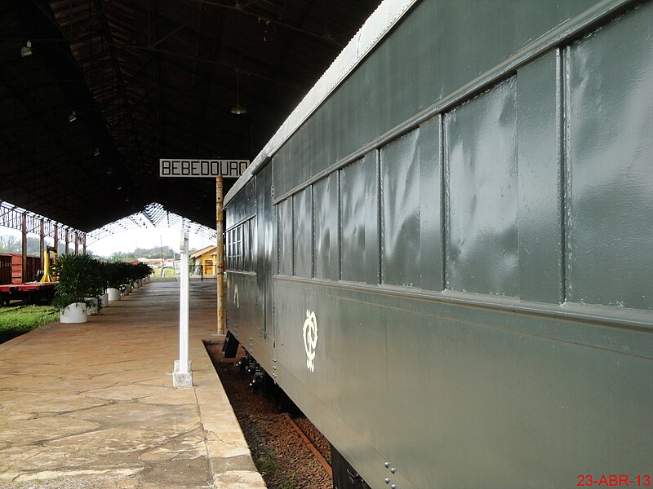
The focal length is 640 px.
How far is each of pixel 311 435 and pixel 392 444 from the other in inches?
158

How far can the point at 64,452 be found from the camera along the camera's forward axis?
16.0 feet

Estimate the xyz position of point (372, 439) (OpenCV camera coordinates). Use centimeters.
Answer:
(21, 87, 287)

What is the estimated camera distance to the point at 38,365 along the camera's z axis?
9.25m

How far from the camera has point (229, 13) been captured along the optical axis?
42.8ft

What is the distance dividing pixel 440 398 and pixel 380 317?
2.03 feet

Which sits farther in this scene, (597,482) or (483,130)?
(483,130)

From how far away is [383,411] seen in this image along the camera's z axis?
2.71 metres

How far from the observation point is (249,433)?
670 centimetres

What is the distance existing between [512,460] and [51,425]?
16.6 feet

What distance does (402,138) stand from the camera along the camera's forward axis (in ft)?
8.35

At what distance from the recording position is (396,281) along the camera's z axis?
2.57m

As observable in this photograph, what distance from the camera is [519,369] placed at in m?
1.69

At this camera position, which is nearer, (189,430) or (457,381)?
(457,381)

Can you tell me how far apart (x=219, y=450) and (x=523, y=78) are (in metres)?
3.98

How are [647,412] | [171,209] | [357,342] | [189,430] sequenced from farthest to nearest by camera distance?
1. [171,209]
2. [189,430]
3. [357,342]
4. [647,412]

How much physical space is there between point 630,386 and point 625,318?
0.14 m

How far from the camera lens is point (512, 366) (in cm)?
173

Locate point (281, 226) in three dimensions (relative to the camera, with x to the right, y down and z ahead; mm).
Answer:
(-369, -143, 5219)

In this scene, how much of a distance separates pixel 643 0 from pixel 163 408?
5.91 meters

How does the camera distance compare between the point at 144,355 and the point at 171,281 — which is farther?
the point at 171,281

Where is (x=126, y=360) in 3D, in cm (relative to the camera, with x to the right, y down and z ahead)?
(-303, 176, 970)

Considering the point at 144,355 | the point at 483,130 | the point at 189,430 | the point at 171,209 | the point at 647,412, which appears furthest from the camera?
the point at 171,209
